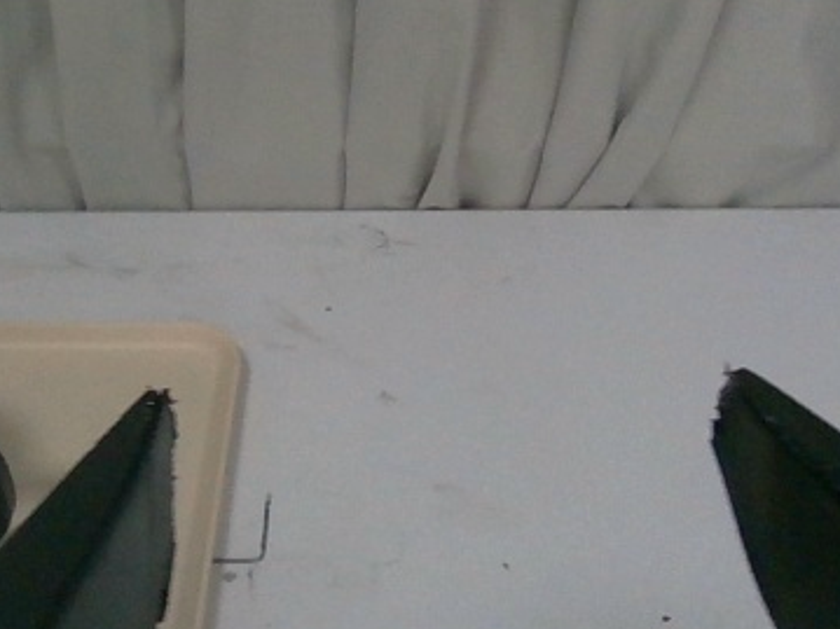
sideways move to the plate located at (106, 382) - 125mm left
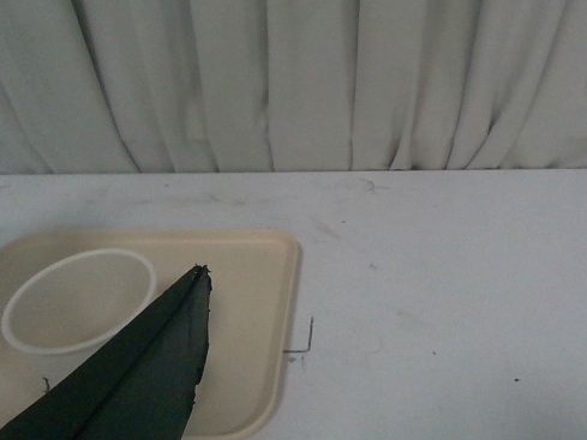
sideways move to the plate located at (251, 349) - 86mm left
